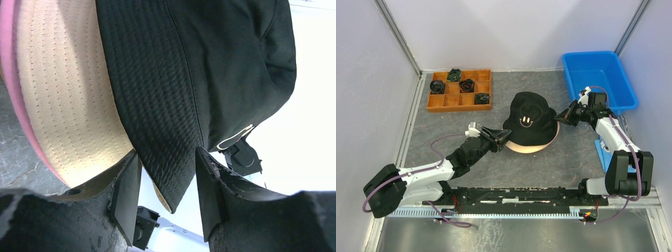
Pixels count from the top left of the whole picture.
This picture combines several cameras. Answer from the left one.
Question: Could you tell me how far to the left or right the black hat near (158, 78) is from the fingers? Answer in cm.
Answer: left by 0.6

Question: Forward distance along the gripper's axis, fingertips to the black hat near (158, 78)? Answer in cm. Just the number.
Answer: 3.5

